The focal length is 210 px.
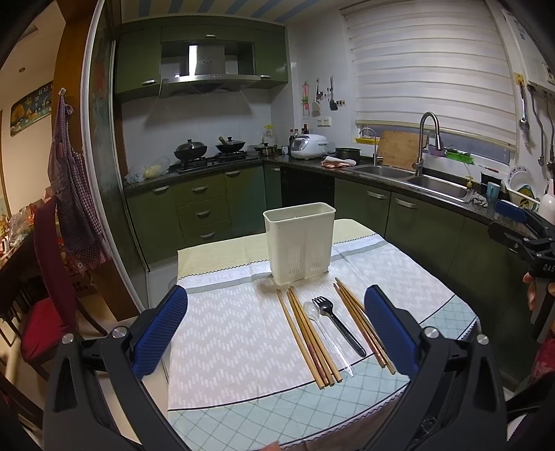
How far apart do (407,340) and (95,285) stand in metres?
1.556

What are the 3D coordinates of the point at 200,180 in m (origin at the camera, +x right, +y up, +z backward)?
(-0.624, 0.397, -1.670)

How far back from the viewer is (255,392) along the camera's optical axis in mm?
240

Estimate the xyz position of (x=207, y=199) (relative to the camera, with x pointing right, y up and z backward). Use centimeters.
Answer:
(-57.9, 25.0, -176.1)

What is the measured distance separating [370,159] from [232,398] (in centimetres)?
173.8

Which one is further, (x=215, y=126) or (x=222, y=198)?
(x=215, y=126)

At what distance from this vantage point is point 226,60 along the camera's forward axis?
179.7 cm

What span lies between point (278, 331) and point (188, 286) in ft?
0.826

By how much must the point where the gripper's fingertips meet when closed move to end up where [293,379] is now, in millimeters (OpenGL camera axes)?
(28, -187, -127)

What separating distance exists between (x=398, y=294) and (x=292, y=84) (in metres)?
2.223

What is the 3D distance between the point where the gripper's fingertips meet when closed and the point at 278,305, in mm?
299

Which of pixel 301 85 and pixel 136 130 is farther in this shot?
pixel 301 85

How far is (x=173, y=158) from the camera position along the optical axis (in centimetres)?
191.5

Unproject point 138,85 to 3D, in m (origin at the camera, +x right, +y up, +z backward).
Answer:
(-1.132, 1.182, -1.194)

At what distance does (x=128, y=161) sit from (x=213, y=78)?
1.132m

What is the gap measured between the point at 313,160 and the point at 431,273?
3.921ft

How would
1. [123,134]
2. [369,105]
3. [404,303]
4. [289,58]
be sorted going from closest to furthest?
[404,303] < [369,105] < [123,134] < [289,58]

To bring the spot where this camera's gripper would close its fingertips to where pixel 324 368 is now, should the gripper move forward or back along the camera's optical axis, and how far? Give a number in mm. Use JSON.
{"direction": "forward", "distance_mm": 138}

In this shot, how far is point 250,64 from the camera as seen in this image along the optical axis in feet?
5.528

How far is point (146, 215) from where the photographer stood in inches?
59.58

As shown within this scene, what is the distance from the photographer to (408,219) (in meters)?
0.890

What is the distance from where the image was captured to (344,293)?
0.416 metres

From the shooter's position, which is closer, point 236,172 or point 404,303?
point 404,303

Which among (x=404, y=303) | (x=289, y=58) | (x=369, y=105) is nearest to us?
(x=404, y=303)

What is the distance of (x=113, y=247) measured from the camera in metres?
0.831

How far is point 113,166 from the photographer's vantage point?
3.903 feet

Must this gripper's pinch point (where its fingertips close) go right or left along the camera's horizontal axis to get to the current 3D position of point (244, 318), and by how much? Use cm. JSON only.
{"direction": "left", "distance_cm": 5.9}
